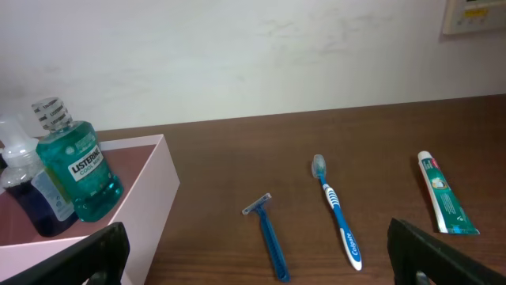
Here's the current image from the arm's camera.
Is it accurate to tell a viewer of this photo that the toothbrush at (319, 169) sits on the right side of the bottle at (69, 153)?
yes
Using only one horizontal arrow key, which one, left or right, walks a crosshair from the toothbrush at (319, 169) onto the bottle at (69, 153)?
left
